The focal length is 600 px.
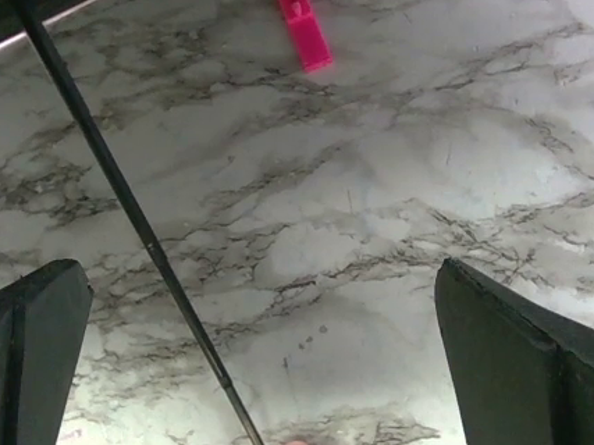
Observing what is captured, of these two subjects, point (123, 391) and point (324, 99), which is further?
point (324, 99)

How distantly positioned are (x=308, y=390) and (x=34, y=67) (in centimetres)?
43.7

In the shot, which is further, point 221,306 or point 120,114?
point 120,114

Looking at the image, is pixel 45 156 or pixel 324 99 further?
pixel 45 156

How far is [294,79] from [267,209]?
12.4 centimetres

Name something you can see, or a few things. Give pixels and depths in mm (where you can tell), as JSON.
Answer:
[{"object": "thin black shaft", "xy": [106, 156]}, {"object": "bright pink strip", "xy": [295, 4], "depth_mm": 540}]

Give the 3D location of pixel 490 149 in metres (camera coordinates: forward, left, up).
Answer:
(0.454, -0.145, 0.055)

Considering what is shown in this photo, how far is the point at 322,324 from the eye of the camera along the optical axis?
43.3cm

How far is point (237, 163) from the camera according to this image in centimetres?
50.4

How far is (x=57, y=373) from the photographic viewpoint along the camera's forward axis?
12.9 centimetres

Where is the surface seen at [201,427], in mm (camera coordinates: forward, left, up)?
(424, 67, -142)

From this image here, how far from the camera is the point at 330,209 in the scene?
46.6 cm

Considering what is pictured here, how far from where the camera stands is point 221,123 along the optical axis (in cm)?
52.3

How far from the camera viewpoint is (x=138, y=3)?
0.611 metres

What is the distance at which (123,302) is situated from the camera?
477mm

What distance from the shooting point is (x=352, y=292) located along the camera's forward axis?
1.431 feet

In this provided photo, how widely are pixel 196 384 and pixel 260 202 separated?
147 mm

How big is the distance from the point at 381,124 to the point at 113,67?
10.90 inches
